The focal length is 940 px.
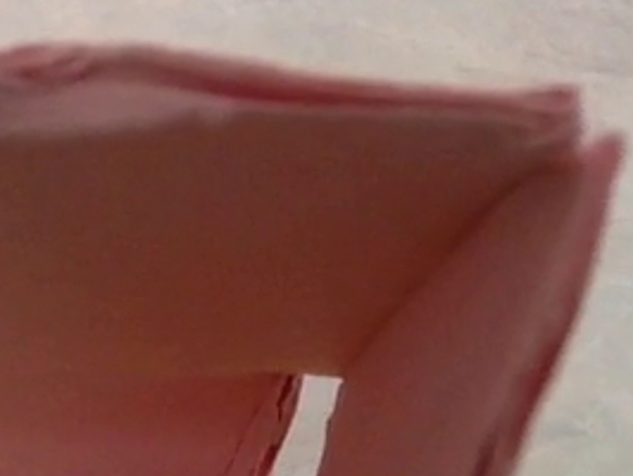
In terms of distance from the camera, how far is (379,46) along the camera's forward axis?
0.369 m

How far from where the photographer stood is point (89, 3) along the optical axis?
0.362 metres

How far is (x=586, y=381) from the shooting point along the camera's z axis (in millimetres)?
259

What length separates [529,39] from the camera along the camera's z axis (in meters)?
0.390

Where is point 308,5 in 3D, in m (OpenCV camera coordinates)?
(-0.004, -0.094, 0.384)

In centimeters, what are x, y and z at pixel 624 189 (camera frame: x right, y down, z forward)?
(10.3, -1.6, 32.5)

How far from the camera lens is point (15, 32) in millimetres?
339

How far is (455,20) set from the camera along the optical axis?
1.288ft

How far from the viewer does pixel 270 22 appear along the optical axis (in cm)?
37.1

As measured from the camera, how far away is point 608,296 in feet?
0.935

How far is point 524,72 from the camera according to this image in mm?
370
